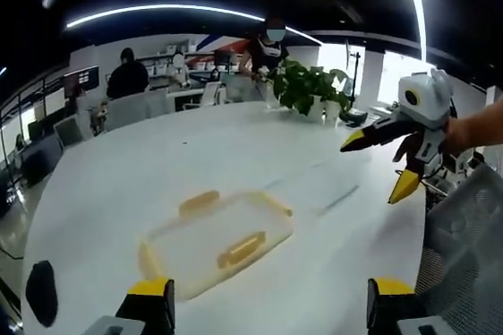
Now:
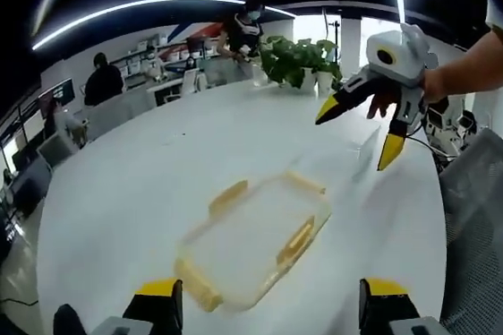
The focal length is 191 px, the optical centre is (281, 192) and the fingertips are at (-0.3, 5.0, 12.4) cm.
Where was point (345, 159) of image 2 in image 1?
[325, 188]
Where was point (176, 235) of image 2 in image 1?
[149, 228]
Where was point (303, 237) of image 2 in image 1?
[248, 248]
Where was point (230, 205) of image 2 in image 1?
[200, 211]
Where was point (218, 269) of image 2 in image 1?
[173, 262]
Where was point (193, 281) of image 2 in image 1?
[150, 269]
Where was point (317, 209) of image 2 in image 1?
[276, 227]
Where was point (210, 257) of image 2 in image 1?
[169, 252]
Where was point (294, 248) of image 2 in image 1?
[237, 256]
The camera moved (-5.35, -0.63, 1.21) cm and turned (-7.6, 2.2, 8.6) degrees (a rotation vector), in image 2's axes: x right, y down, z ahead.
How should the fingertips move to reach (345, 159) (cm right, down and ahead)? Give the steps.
Same point in image 1: (325, 188)
Lens distortion: too large to triangulate
Depth by eye ≈ 32.5 cm
Right of the camera ≈ 11.4 cm
Down from the camera ≈ -5.9 cm
From the fingertips = (right, down, depth) − fingertips = (11.4, -5.9, 32.5) − (-0.3, 5.0, 12.4) = (11.7, -10.9, 20.1) cm
Between the fingers? no
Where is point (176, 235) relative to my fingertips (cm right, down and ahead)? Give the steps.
Same point in image 1: (149, 228)
Lens distortion: too large to triangulate
Depth by eye ≈ 20.9 cm
Right of the camera ≈ -13.1 cm
Down from the camera ≈ 5.3 cm
From the fingertips = (right, down, depth) − fingertips = (-13.1, 5.3, 20.9) − (-0.3, 5.0, 12.4) = (-12.8, 0.3, 8.5) cm
Between the fingers? no
